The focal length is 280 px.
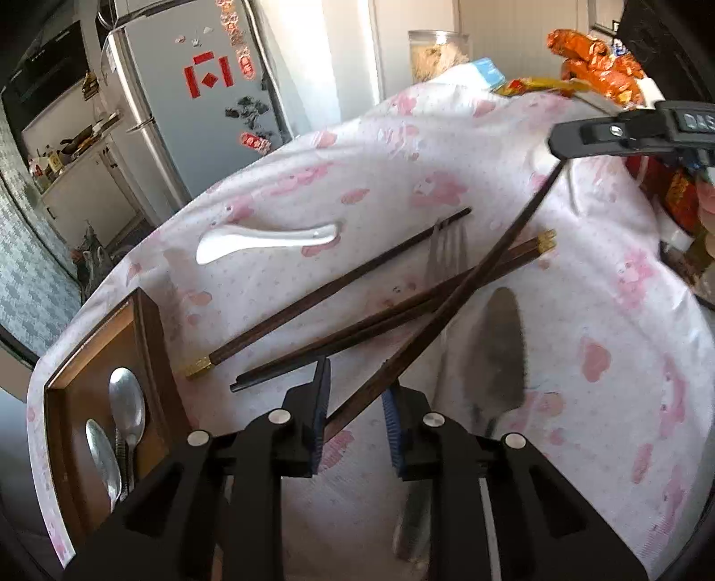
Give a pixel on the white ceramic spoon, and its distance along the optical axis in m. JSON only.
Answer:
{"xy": [263, 238], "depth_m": 0.207}

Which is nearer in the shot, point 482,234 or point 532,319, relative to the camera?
point 532,319

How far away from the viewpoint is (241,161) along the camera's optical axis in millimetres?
712

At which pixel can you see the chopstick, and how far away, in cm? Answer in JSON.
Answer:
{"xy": [451, 307], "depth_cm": 11.6}

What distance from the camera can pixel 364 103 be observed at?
26.88 inches

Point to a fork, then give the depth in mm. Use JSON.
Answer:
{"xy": [444, 255], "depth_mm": 184}

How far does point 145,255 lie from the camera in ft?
0.765

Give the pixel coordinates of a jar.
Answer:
[436,53]

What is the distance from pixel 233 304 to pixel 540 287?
0.215m

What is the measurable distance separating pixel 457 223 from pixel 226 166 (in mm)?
745

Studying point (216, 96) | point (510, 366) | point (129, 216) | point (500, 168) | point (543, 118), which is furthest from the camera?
point (129, 216)

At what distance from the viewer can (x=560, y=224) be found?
190 mm

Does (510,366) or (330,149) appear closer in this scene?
(510,366)

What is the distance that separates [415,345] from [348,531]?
9.6cm

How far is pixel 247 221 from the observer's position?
0.240 meters

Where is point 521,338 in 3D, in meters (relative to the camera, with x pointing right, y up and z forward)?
(0.098, -0.025, 0.140)

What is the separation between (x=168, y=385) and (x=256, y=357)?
6.5cm

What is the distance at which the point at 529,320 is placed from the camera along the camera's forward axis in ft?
0.478

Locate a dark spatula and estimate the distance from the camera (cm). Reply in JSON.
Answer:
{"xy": [503, 343], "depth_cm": 14.0}

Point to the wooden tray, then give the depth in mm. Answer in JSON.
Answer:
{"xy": [147, 322], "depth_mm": 158}

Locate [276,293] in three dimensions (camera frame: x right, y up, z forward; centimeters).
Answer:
(-5.3, 0.2, 18.2)

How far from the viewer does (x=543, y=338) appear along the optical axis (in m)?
0.137

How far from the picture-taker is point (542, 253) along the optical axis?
174 mm
